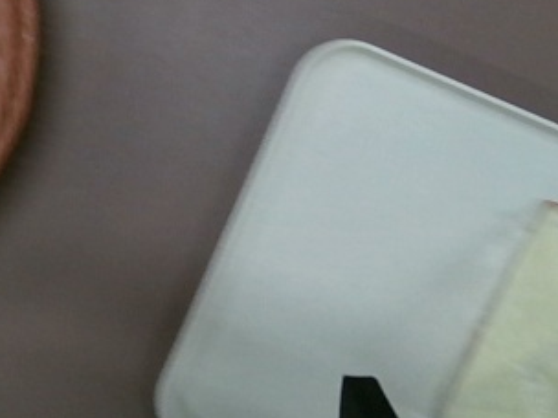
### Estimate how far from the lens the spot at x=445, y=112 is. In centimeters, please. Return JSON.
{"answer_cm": 43.4}

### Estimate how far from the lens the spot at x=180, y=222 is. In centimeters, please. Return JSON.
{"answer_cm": 43.1}

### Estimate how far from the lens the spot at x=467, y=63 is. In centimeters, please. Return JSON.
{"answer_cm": 43.5}

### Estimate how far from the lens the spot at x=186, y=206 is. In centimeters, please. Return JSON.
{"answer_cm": 43.0}

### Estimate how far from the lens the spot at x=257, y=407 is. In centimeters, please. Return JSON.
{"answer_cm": 44.1}

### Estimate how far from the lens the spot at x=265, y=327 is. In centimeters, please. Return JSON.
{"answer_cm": 43.7}

